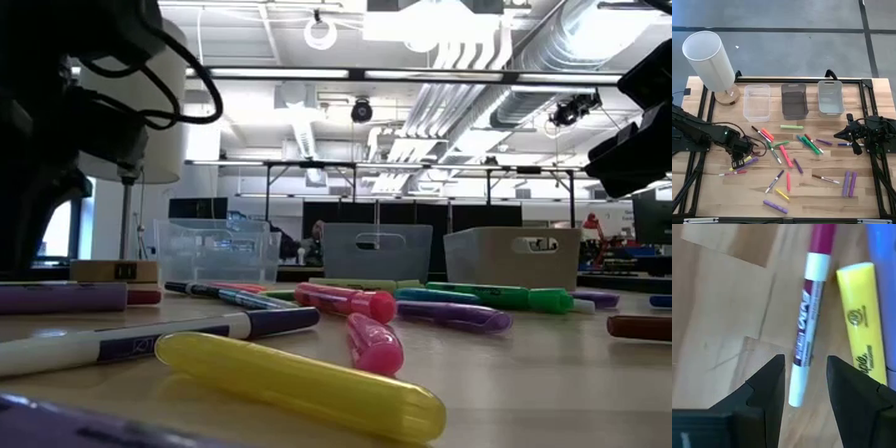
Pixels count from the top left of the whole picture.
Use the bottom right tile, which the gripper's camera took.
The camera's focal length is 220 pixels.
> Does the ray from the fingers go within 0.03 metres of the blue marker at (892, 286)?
no
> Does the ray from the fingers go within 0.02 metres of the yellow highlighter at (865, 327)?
no
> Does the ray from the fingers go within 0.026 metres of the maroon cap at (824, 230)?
no
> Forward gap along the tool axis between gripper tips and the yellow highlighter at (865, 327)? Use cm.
1.0 centimetres
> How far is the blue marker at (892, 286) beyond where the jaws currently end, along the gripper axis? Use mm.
13 millimetres
